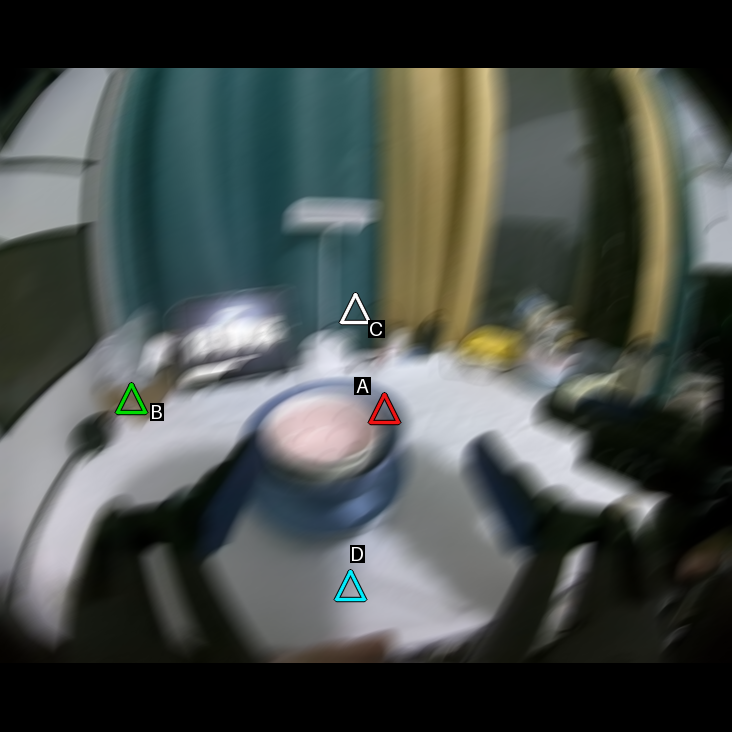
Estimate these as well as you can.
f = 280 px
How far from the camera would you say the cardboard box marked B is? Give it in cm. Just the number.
35.7
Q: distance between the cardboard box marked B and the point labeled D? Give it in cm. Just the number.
44.2
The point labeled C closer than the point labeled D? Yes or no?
No.
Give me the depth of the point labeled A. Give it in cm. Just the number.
31.1
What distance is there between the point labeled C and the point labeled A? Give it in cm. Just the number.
40.1
